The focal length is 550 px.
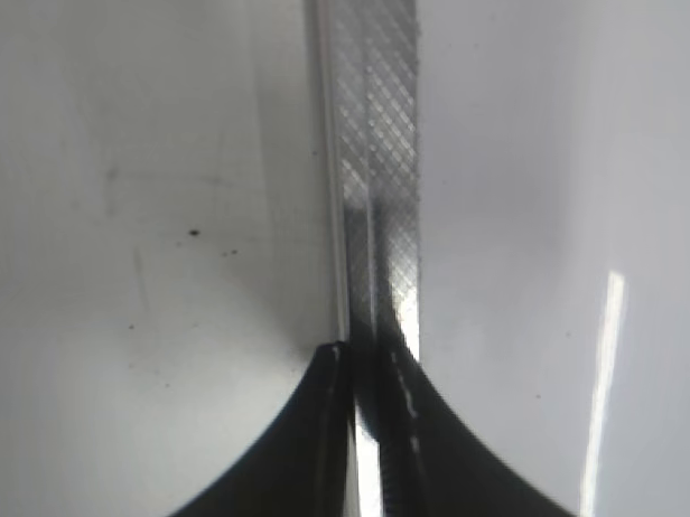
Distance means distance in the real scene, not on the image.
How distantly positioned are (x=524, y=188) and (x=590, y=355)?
43 mm

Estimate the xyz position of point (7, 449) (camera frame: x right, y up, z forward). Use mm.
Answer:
(-74, -42, 122)

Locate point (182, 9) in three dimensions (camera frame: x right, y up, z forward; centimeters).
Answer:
(-3.0, 4.6, 10.0)

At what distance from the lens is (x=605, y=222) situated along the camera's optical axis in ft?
0.398

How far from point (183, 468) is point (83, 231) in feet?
0.198

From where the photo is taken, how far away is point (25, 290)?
112mm

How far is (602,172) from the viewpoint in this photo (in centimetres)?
12.1

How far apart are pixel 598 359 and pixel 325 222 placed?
2.87 inches

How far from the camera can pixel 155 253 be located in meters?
0.113

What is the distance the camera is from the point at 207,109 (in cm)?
10.5

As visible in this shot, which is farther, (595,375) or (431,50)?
(595,375)

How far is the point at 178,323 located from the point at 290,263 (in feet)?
0.089

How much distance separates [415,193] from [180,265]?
50mm

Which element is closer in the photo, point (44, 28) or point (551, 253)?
point (44, 28)

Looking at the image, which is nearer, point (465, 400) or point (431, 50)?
point (431, 50)

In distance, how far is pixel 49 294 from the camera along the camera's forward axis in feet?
0.369

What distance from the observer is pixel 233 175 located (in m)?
0.110

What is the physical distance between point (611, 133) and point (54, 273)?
0.119 meters

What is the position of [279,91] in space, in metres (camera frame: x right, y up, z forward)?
(-0.013, 0.032, 0.105)

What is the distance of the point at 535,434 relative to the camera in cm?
13.6

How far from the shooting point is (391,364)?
10.5 centimetres
